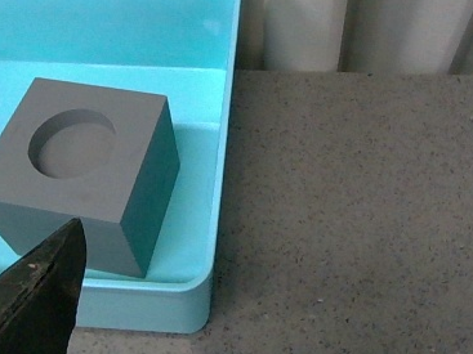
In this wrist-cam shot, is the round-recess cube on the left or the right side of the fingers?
left
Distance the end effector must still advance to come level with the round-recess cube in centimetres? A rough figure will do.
16 centimeters
